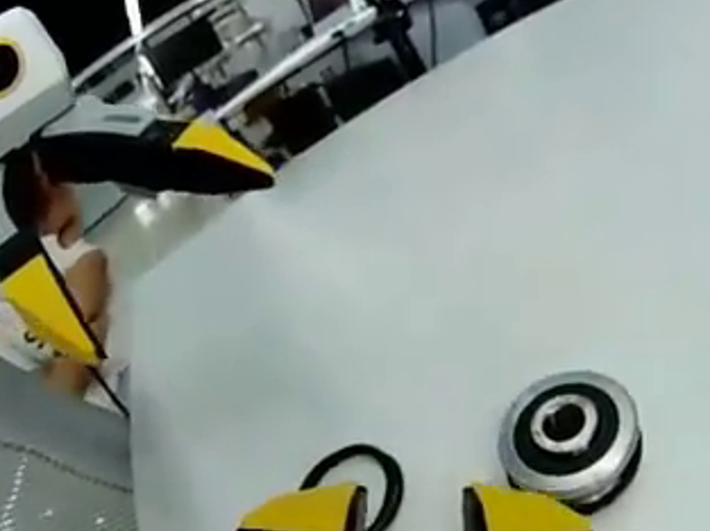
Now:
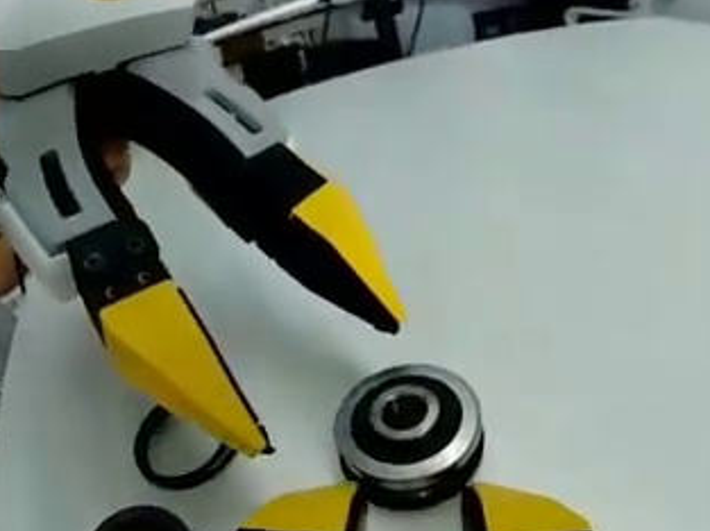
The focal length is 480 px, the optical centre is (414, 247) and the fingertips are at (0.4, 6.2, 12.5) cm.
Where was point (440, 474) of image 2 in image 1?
[609, 478]
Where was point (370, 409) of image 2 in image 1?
[530, 426]
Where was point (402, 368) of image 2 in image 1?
[552, 379]
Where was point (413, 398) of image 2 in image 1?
[570, 407]
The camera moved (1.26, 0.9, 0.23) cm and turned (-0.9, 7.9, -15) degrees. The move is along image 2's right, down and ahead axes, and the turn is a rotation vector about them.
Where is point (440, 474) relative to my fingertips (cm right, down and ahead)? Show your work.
Same point in image 1: (609, 478)
Lens distortion: too large to triangulate
Depth by eye: about 11.4 cm
Right of the camera: about 0.7 cm
Down from the camera: about 5.8 cm
From the fingertips = (right, down, depth) - fingertips = (0.7, 5.8, 11.4) - (0.4, 6.2, 12.5) = (0.3, -0.4, -1.1) cm
Would closing now pinch that exact spot? yes
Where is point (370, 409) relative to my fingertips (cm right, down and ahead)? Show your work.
Same point in image 1: (530, 426)
Lens distortion: too large to triangulate
Depth by eye: about 13.2 cm
Right of the camera: about -1.3 cm
Down from the camera: about 4.7 cm
From the fingertips = (right, down, depth) - fingertips = (-1.3, 4.7, 13.2) - (0.4, 6.2, 12.5) = (-1.7, -1.5, 0.7) cm
Would closing now pinch that exact spot? maybe
